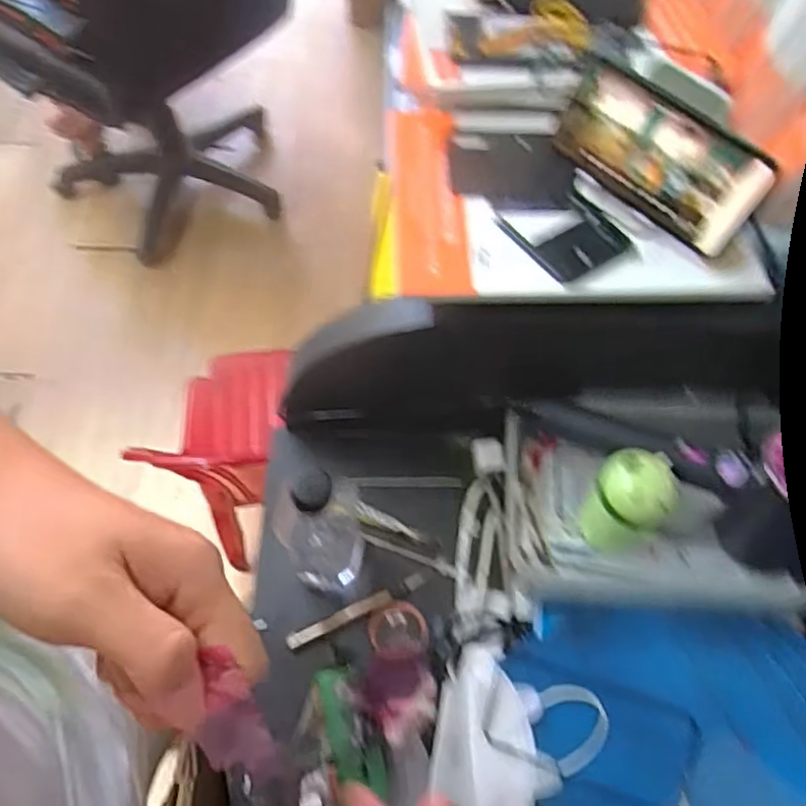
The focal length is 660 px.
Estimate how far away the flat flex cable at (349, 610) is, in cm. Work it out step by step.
Endpoints: (286, 645), (425, 578)
Physical span ≈ 13.7 cm
Apparent span = sqrt((425 - 286)^2 + (645 - 578)^2) = 154 px
Depth = focal length * physical span / apparent span = 660 * 13.7 / 154 = 58.7 cm
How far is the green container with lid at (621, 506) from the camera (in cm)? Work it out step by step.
Endpoints: (627, 448), (627, 548)
Physical span ≈ 7.6 cm
Apparent span = 548 - 448 = 100 px
Depth = focal length * physical span / apparent span = 660 * 7.6 / 100 = 50.2 cm
